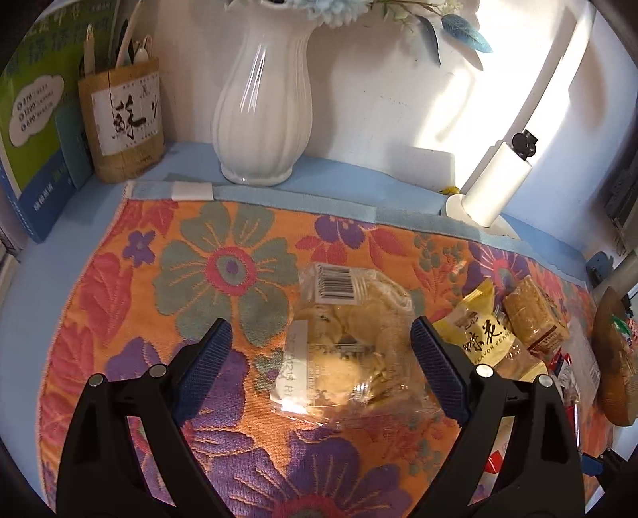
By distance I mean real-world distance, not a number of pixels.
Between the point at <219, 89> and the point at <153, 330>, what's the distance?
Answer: They're about 236mm apart.
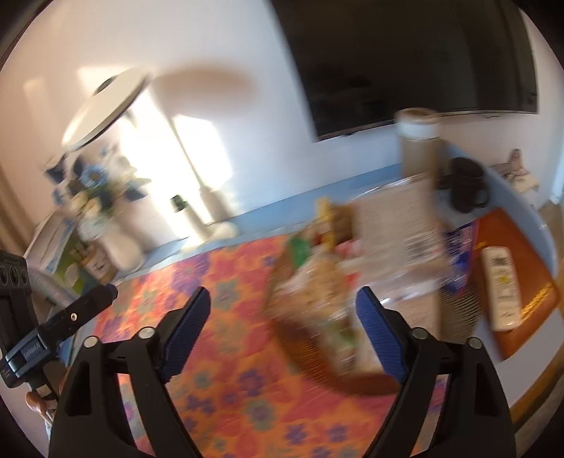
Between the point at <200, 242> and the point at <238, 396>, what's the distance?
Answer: They're about 343mm apart.
